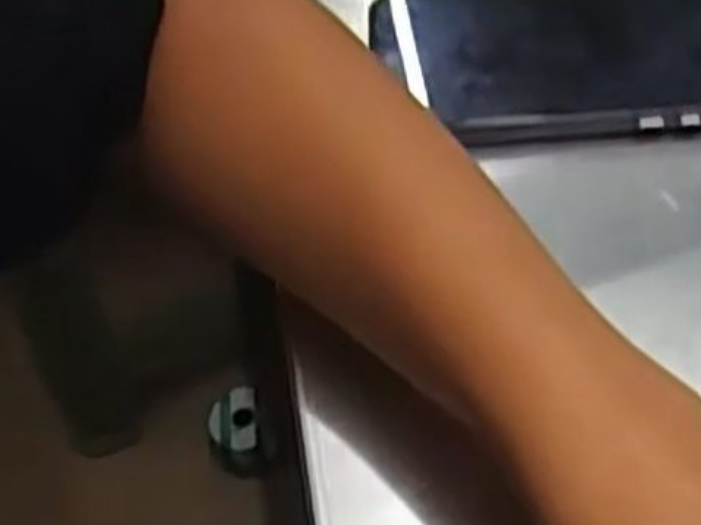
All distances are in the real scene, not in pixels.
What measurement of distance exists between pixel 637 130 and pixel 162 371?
83.8 centimetres

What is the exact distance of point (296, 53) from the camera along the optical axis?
0.339 m

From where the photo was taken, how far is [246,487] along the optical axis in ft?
3.989

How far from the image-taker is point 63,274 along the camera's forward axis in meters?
1.104

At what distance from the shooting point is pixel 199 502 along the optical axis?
122.5 centimetres

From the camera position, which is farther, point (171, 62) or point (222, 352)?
point (222, 352)

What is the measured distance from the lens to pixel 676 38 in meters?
0.416

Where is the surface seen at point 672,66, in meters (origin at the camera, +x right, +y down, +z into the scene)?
(0.122, -0.074, 0.408)

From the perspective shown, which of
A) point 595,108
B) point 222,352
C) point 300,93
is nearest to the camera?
point 300,93

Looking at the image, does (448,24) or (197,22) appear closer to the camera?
(197,22)

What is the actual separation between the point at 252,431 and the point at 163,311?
150 millimetres

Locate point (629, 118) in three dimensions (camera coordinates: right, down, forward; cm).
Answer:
(10.4, -5.4, 40.1)

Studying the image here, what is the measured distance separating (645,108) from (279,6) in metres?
0.142

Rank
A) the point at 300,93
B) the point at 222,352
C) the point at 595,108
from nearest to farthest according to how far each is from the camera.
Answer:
the point at 300,93
the point at 595,108
the point at 222,352

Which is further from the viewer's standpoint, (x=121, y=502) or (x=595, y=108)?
(x=121, y=502)

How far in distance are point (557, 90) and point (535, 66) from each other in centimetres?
1.6

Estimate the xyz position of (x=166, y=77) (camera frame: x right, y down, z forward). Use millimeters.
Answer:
(-57, -58, 347)

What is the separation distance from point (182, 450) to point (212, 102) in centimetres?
91.3

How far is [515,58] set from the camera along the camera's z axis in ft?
1.386

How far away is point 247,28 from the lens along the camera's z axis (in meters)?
0.349

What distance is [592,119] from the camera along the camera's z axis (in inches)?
15.87

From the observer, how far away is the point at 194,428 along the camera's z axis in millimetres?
1192

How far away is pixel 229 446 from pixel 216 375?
0.080 meters
